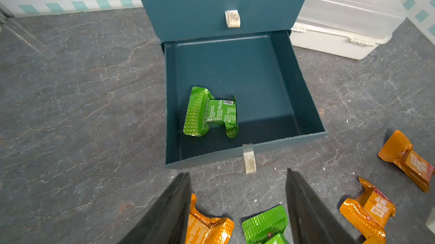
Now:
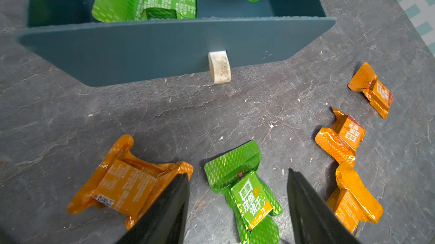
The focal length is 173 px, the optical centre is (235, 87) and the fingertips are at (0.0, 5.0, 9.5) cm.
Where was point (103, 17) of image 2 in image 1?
[187, 132]
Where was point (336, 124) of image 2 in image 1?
[363, 196]
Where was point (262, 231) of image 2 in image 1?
out of view
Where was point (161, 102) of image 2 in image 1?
[213, 168]
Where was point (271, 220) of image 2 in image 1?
out of view
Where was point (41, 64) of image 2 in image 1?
[148, 142]
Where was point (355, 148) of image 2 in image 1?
[383, 224]
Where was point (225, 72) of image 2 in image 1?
[253, 167]
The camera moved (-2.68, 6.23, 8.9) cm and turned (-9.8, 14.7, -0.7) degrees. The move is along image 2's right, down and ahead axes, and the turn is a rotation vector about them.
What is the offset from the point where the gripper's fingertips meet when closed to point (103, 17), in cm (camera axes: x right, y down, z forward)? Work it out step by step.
In image 1: (187, 132)
Lens distortion: small, but non-square pixels can throw off triangulation
Depth by eye ~ 12.2 cm
Right of the camera ~ -9.4 cm
Down from the camera ~ -4.6 cm
Offset = (right, down, depth) - fingertips = (-9.4, -4.6, 12.2) - (0.0, 5.0, 9.5) = (-9.4, -9.6, 2.7) cm
Would the fingertips close on that exact spot? no
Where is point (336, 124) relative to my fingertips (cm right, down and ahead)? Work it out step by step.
In image 1: (363, 196)
Lens distortion: small
With the camera's turn undone = (363, 196) rotated by (9.8, -14.7, 0.7) degrees = (297, 149)
Parallax in x = 297 - 336 = -39 px
Pixels from centre = 297 - 235 = 62 px
Depth = (focal length * move right - pixels from centre * move ahead) / parallax = (173 * (-2.68) - 62 * 8.9) / (-39) = (-463.64 - 551.8) / (-39) = -1015.44 / (-39) = 26.0 cm
Right of the camera ~ 15.3 cm
Down from the camera ~ 5.4 cm
Offset = (right, down, depth) - fingertips = (15.3, 5.4, 26.0) - (0.0, 5.0, 9.5) = (15.3, 0.4, 16.5) cm
Would the fingertips close on that exact spot? no
